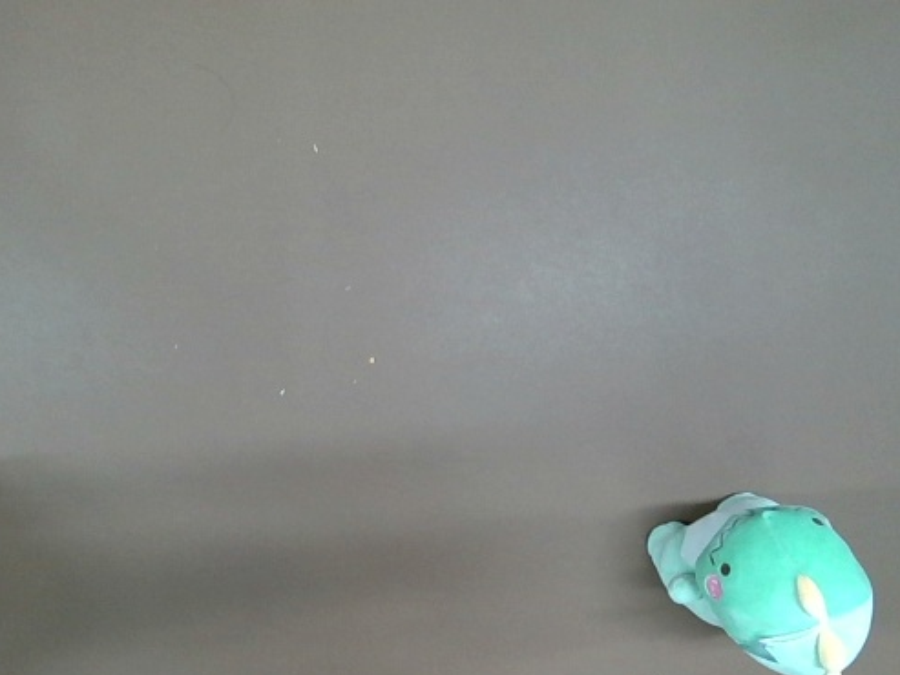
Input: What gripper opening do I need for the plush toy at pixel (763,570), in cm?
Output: 10.1 cm
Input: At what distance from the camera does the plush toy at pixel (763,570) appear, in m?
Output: 0.440 m
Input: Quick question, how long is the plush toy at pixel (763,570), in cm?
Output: 14.3 cm
